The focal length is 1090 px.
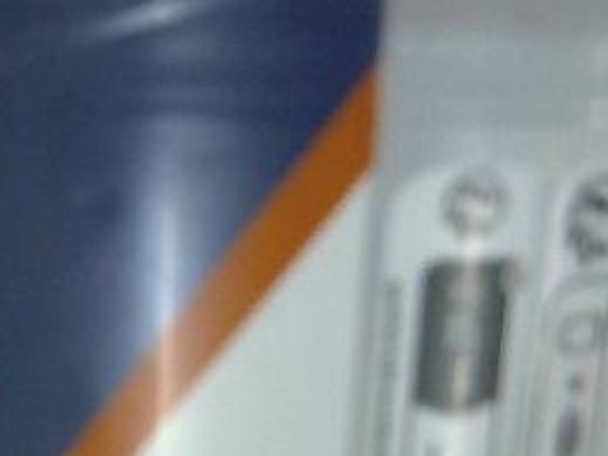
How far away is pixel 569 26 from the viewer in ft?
0.24

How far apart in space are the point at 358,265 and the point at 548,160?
0.01 m

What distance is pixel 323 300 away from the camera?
0.233ft

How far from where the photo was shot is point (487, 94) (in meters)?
0.07

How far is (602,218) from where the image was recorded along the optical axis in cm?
7.6

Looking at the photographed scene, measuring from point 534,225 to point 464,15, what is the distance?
0.56 inches

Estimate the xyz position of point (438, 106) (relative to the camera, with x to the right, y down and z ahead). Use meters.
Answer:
(0.008, -0.007, 0.070)

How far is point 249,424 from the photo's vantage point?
0.07 m

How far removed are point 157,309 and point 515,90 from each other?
2.7 cm

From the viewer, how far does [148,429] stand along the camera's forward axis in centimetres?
7.3

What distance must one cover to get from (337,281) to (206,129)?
13mm

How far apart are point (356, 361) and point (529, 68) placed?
2.1cm

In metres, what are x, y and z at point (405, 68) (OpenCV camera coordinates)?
(0.006, -0.010, 0.069)

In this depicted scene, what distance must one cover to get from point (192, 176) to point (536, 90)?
22 mm

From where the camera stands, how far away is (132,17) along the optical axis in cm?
6.9

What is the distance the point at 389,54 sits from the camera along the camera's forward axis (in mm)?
69

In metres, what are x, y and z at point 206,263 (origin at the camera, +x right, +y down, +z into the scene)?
(-0.006, 0.002, 0.071)

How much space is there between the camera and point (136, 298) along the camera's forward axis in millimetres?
72
